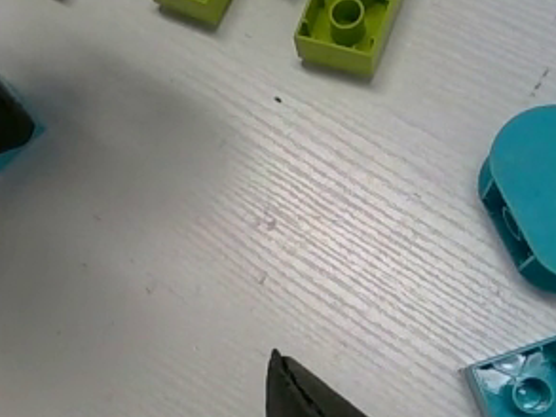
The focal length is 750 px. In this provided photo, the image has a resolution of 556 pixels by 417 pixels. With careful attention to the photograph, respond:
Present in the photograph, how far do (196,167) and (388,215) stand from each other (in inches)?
3.20

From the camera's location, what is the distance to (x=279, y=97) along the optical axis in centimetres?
32.2

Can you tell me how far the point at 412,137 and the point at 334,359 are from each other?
0.305ft

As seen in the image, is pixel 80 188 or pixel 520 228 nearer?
pixel 520 228

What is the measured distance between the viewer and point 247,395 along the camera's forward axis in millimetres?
293

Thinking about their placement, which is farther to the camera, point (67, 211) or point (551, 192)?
point (67, 211)

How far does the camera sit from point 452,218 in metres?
0.301

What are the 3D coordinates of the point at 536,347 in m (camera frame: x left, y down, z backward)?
(-0.087, 0.048, -0.266)

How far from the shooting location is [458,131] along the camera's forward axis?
0.309 meters

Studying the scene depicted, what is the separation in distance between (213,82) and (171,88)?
1.9 cm

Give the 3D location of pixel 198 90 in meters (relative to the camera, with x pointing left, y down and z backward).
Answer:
(0.035, -0.051, -0.328)

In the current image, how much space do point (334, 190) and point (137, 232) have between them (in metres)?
0.084

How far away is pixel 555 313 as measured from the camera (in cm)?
28.8

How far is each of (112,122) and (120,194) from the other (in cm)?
3.4

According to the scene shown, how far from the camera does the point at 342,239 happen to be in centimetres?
30.4

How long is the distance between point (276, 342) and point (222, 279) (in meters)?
0.034

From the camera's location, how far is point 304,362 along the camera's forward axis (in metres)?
0.294

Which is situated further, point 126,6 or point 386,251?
point 126,6

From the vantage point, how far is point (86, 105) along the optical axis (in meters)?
0.333

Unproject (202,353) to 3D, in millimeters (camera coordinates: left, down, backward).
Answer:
(31, 59, -300)

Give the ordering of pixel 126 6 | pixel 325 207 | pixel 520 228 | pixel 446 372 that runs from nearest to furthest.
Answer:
pixel 520 228
pixel 446 372
pixel 325 207
pixel 126 6

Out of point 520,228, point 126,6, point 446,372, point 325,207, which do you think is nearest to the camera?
point 520,228

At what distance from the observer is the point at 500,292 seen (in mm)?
292
